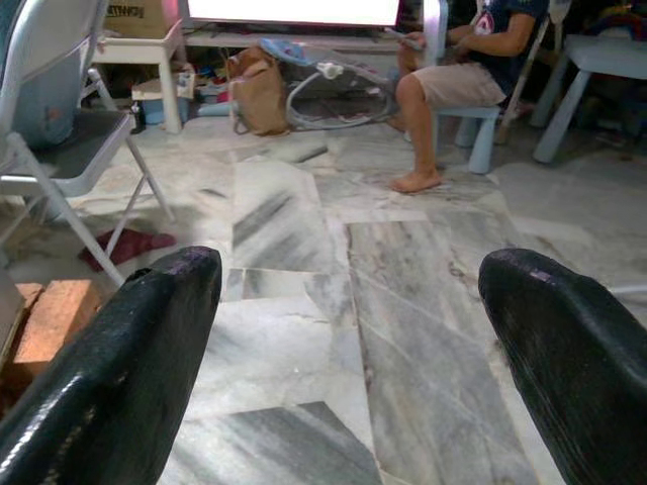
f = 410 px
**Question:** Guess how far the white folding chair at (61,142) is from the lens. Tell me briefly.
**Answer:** 92.9 centimeters, roughly.

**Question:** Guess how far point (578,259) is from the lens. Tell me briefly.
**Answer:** 132.7 centimeters, roughly.

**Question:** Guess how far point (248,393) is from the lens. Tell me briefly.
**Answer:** 91.1 centimeters, roughly.

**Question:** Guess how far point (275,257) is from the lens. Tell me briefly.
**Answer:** 125.4 centimeters, roughly.

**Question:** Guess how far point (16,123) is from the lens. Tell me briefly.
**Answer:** 81.1 centimeters, roughly.

